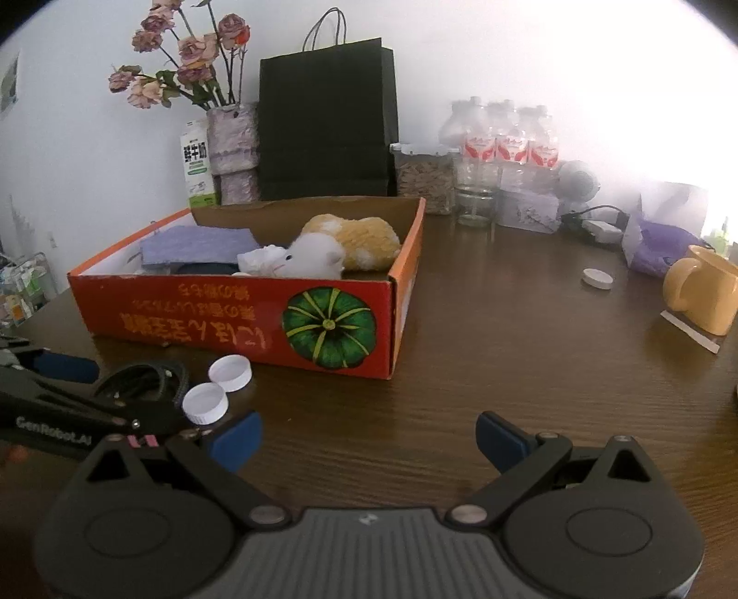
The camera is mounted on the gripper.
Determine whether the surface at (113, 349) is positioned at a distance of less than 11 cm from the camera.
No
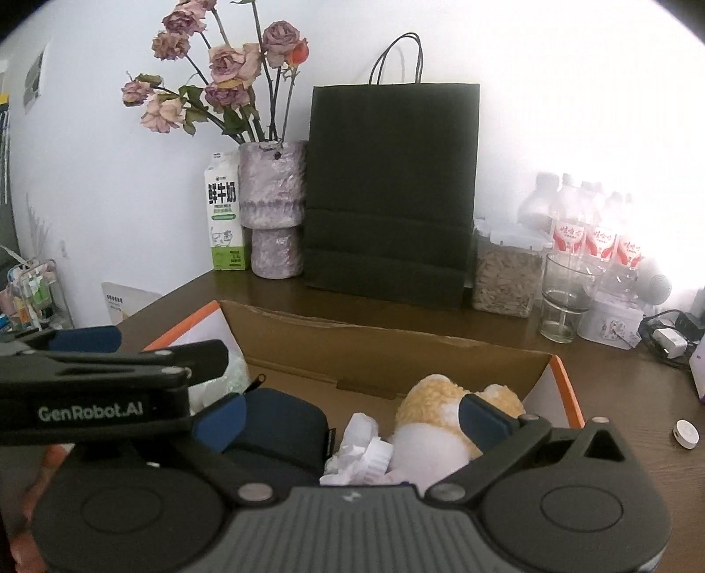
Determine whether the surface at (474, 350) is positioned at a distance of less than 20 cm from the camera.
No
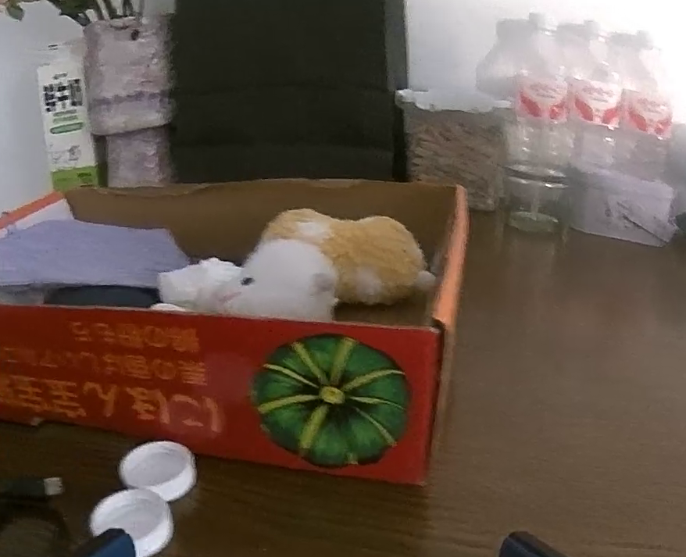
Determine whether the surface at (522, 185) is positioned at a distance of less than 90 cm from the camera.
Yes
